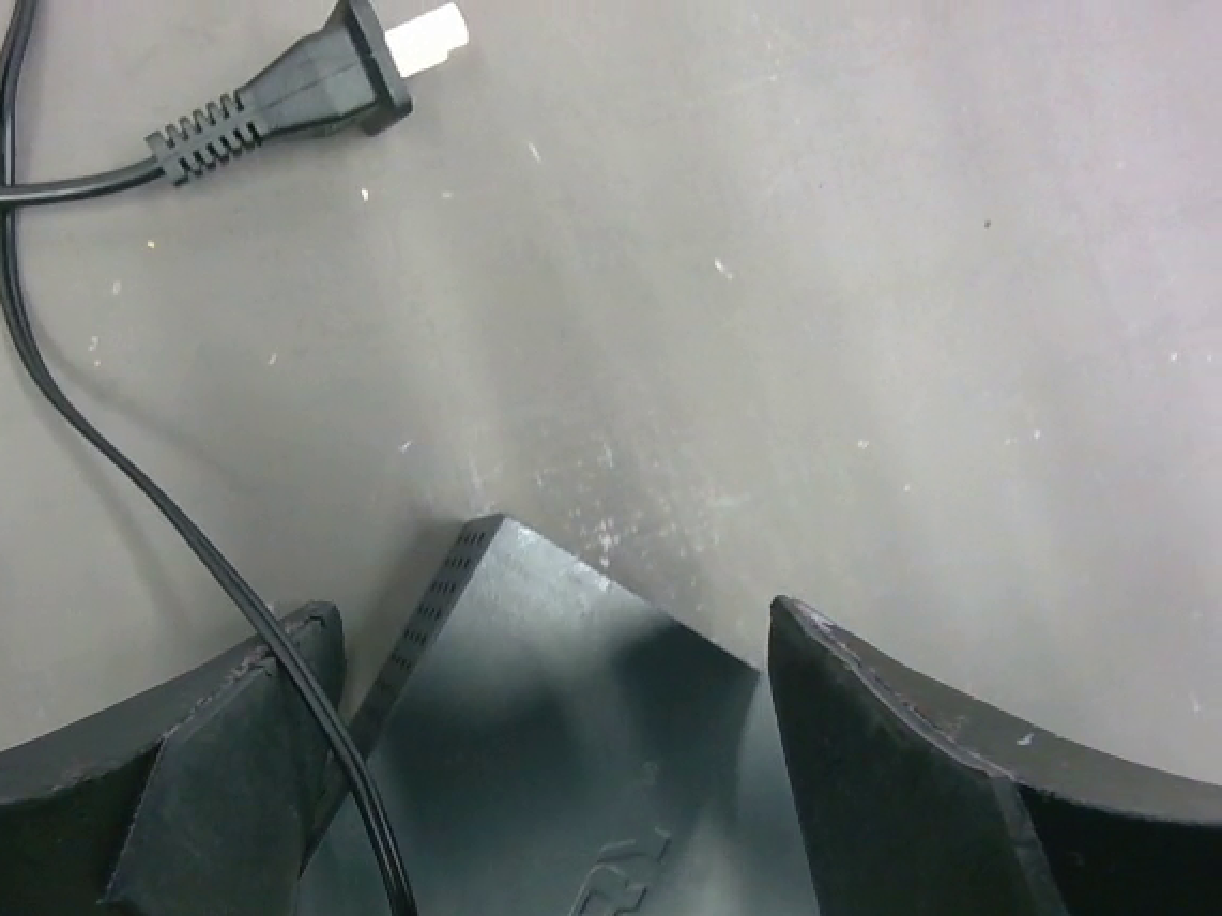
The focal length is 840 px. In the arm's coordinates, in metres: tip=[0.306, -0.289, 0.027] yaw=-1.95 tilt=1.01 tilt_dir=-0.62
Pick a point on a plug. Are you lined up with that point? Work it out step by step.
Plug: pixel (339, 80)
Where the gripper would land if lowered vertically: (553, 622)
Gap right in the picture ≈ -0.040 m
Gap up in the picture ≈ 0.087 m
Picture right, in the arm's axes = (cos(yaw), sin(yaw)) = (cos(-1.95), sin(-1.95)) = (-0.370, -0.929)
Picture up, in the arm's axes = (-sin(yaw), cos(yaw)) = (0.929, -0.370)
Move = gap right · picture right + gap up · picture up = -0.040 · (-0.370, -0.929) + 0.087 · (0.929, -0.370) = (0.096, 0.005) m
New position = tip + move = (0.306, -0.289) + (0.096, 0.005) = (0.402, -0.284) m
Distance to move = √(0.096² + 0.005²) = 0.096 m
Lined up (within 0.02 m)? 0.096 ≥ 0.02, so no
